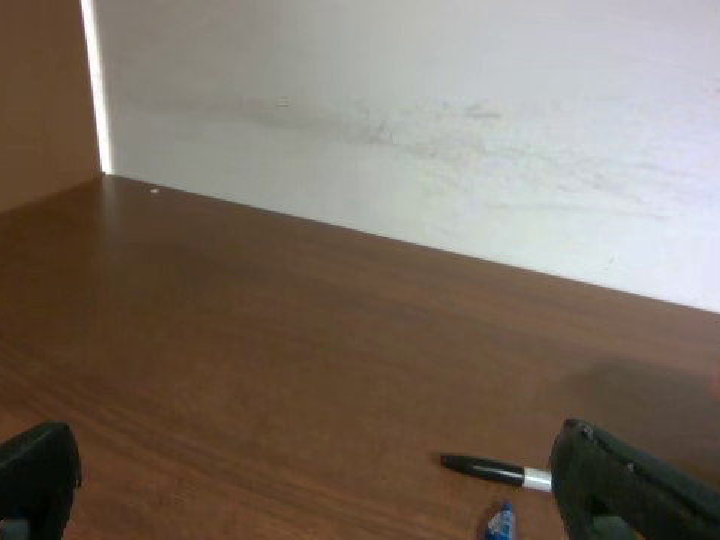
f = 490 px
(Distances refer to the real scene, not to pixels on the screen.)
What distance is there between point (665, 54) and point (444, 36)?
About 211 mm, straight-line.
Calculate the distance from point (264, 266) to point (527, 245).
That's roughly 316 mm.
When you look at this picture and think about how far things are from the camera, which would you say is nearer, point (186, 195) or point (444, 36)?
Point (444, 36) sits closer.
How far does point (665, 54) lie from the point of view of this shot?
It's about 489 mm away.
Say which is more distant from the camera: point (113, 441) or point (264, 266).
Point (264, 266) lies farther out.
